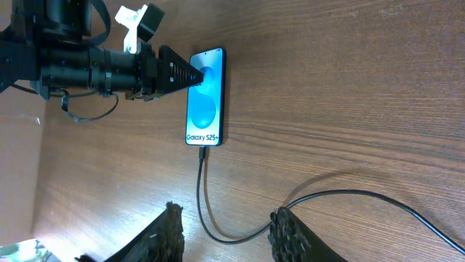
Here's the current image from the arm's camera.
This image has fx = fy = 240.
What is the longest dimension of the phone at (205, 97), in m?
Approximately 0.157 metres.
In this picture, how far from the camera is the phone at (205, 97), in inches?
It's about 15.3 inches away.
